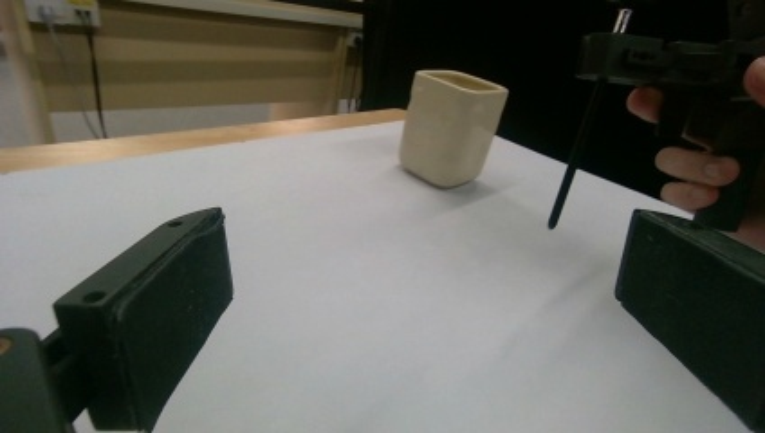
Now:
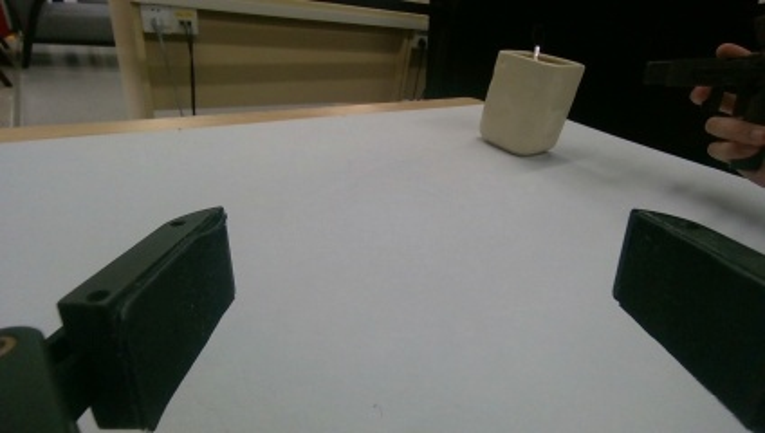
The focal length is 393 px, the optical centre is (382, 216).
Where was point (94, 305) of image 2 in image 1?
on the gripper
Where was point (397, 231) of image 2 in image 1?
[277, 319]
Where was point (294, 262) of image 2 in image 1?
hidden
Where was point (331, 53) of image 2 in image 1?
[259, 50]
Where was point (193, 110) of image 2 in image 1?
[100, 115]
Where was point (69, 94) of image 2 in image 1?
out of view
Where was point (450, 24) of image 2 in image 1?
[383, 24]
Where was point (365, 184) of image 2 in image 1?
[248, 245]
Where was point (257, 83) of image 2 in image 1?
[175, 83]
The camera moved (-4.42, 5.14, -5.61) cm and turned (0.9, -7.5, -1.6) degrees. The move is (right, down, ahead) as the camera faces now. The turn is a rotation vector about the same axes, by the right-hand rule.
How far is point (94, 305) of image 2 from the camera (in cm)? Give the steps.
In image 1: it moves with the camera, so can't triangulate
Depth ≈ 5.5 cm
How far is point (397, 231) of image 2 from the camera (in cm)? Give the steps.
In image 1: (277, 319)
Lens distortion: small
Corrected for the turn = (277, 319) rotated by (-0.9, 7.5, 1.6) degrees = (327, 321)
Parallax in y = 321 - 231 = 90 px
Pixels from centre = 321 - 216 = 105 px
Depth = (focal length · move down - pixels from centre · move ahead) / parallax = (393 · 5.14 - 105 · (-5.61)) / 90 = (2020.02 - (-589.05)) / 90 = 2609.07 / 90 = 29.0 cm
